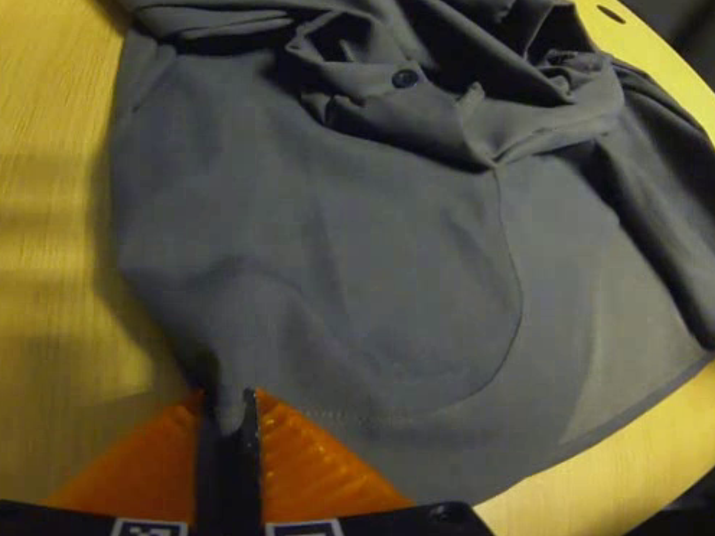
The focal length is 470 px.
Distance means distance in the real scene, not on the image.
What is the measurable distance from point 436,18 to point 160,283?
232 mm

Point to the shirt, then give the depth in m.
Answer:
[348,245], 0.202 m

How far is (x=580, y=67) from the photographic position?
248 mm

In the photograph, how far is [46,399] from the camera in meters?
0.137

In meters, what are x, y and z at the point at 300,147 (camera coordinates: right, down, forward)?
(-0.027, -0.068, 0.221)

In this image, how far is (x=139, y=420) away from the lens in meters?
0.146

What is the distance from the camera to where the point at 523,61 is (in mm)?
245

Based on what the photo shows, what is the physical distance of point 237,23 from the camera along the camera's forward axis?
0.223 m

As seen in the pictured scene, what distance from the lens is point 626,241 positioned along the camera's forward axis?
25.8cm

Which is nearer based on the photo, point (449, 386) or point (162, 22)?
point (449, 386)

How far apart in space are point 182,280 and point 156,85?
13.6cm

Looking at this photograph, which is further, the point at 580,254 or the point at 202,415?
the point at 580,254

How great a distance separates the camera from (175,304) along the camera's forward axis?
0.162 meters

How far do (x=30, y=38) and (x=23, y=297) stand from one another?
0.222m

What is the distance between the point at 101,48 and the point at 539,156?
0.291m

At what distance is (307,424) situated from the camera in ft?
0.422

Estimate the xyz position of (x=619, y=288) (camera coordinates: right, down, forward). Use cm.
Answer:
(15.3, 2.0, 23.7)
